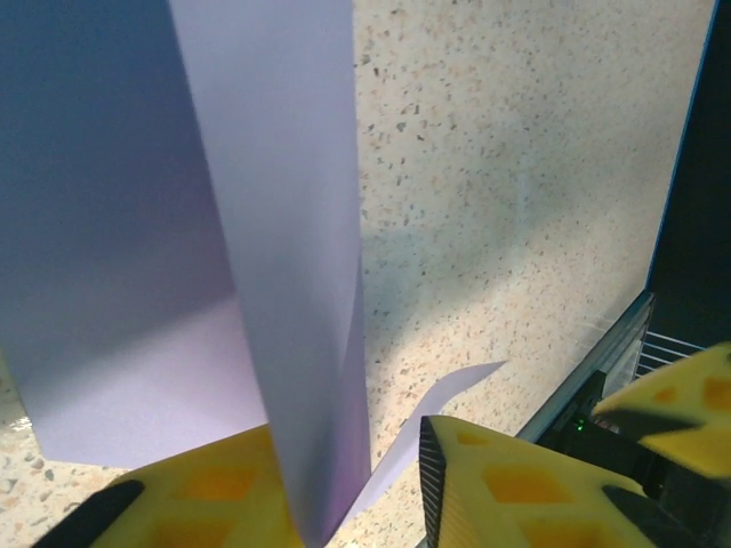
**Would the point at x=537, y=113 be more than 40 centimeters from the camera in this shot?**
no

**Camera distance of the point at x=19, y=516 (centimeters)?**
It's roughly 9.6 centimeters from the lens.

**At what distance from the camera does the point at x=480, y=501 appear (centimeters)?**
The point at x=480, y=501 sits about 5.9 centimeters away.

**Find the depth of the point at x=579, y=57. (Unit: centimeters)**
Estimated at 24.3 centimeters.

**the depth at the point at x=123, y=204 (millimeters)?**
95 millimeters, roughly.

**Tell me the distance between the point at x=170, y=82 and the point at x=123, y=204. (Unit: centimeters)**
Just about 2.8 centimeters.

